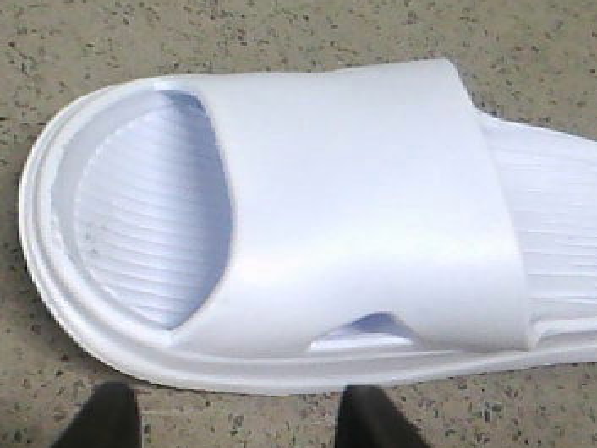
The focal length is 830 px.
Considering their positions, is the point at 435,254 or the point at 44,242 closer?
the point at 44,242

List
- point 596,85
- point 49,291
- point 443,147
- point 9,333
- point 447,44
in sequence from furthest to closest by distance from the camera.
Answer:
point 596,85, point 447,44, point 443,147, point 9,333, point 49,291

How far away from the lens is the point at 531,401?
0.278 metres

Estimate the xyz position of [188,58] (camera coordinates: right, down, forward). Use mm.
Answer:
(-38, -57, 283)

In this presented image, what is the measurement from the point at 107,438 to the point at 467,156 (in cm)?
16.2

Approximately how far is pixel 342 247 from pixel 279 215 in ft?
0.058

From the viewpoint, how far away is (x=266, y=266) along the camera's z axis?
0.203 metres

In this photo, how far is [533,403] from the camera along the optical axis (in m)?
0.278

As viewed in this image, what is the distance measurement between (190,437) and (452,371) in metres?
0.083

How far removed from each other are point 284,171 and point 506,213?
62mm

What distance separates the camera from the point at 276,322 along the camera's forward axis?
0.672ft

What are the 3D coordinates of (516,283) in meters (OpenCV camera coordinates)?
(0.057, 0.015, 0.222)

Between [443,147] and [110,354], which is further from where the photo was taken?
[443,147]

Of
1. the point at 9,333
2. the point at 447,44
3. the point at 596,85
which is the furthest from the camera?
the point at 596,85

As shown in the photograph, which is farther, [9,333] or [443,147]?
[443,147]

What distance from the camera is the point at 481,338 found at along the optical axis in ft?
0.744

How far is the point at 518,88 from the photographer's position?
355 mm

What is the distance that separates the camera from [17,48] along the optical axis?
0.254 meters

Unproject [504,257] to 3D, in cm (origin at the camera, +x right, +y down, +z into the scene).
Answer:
(5.4, 0.9, 22.3)

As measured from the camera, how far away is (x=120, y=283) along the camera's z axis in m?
0.200

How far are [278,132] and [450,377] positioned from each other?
101mm

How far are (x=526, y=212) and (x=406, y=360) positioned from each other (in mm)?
71

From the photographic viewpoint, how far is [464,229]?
22.4 centimetres
